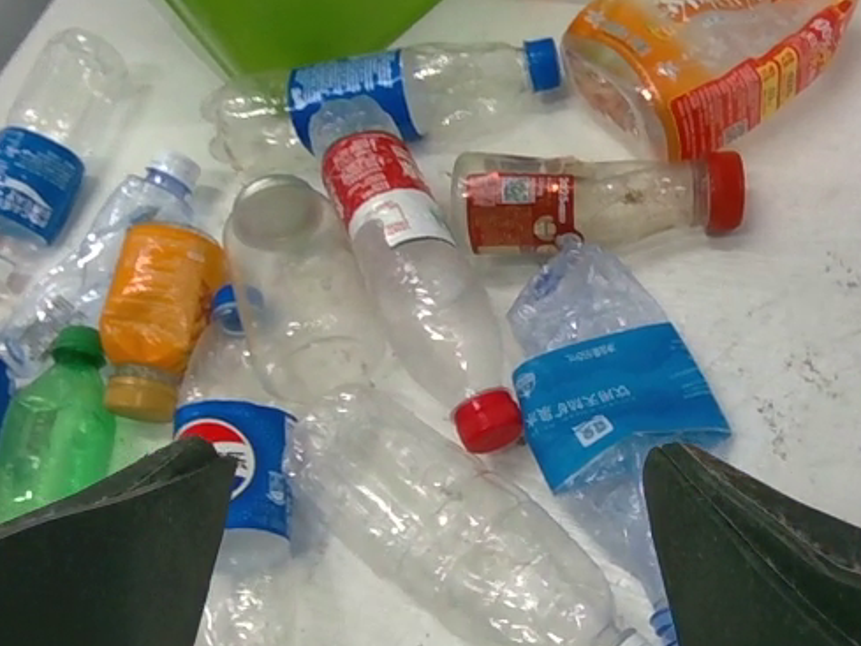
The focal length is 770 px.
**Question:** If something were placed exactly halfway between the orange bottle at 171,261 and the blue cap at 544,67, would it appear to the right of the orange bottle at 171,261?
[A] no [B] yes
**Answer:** [B] yes

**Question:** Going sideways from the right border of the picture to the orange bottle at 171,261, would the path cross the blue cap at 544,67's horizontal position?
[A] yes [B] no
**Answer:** [A] yes

